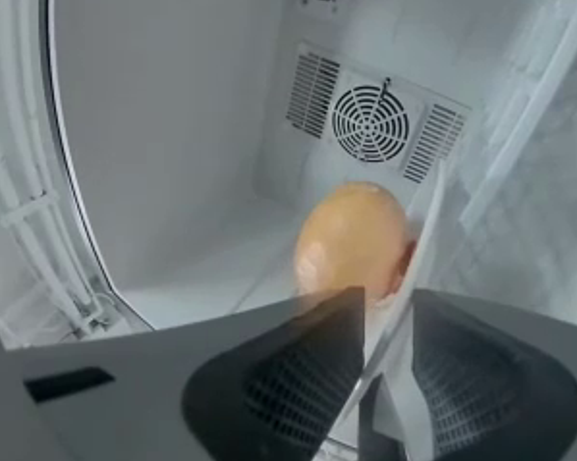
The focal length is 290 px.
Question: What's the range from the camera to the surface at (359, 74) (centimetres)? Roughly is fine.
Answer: 24 cm.

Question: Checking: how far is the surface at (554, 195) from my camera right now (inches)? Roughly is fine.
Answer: 8 in.

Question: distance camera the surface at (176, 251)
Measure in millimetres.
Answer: 342 mm.

